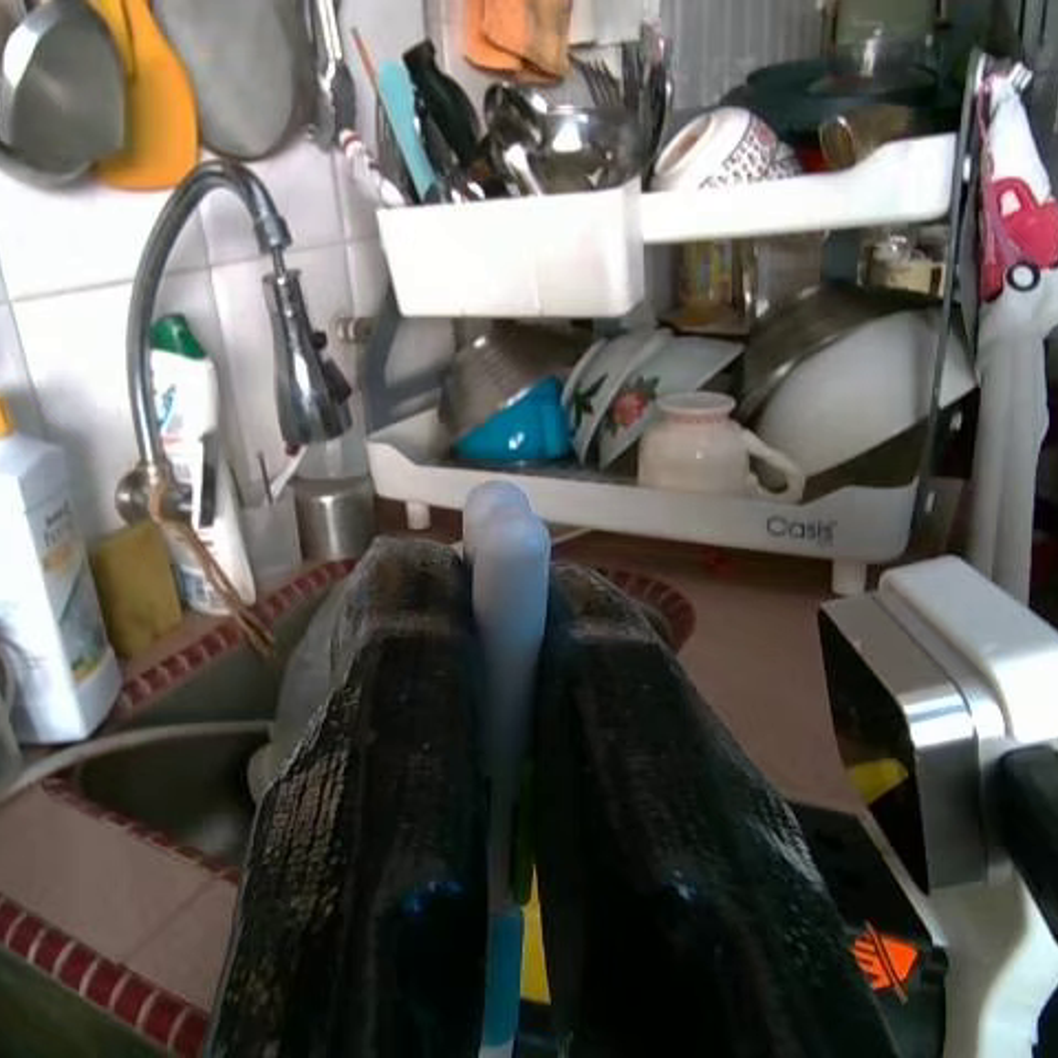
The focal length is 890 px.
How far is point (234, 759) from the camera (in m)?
0.705
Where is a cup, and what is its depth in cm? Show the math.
Position in the image: (695, 450)
Edges: (719, 493), (728, 398)
Size in the image = sqrt((728 - 719)**2 + (493 - 398)**2) = 95 px
Actual size ~ 7.4 cm
Distance = focal length * actual size / size in the image = 890 * 7.4 / 95 = 69.3 cm
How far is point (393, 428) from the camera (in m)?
0.880
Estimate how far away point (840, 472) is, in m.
0.671
